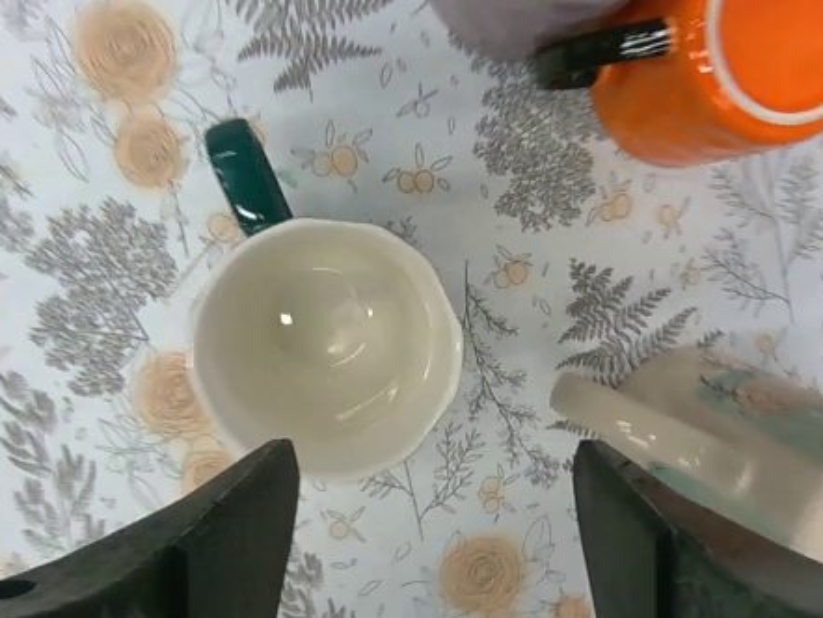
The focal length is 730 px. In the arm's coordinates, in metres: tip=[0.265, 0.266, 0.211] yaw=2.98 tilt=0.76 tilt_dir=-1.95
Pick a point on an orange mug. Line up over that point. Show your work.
Orange mug: pixel (740, 54)
Where the gripper would land: (353, 353)
Offset right in the picture ≈ 0.134 m
Offset up in the picture ≈ 0.114 m
Picture right, in the arm's axes = (cos(yaw), sin(yaw)) = (cos(2.98), sin(2.98)) = (-0.987, 0.161)
Picture up, in the arm's axes = (-sin(yaw), cos(yaw)) = (-0.161, -0.987)
Move = offset right · picture right + offset up · picture up = 0.134 · (-0.987, 0.161) + 0.114 · (-0.161, -0.987) = (-0.151, -0.091) m
Target = tip + move = (0.265, 0.266) + (-0.151, -0.091) = (0.114, 0.175) m
Distance to move = √((-0.151)² + (-0.091)²) = 0.176 m
Already lined up (within 0.02 m)? 0.176 ≥ 0.02, so no
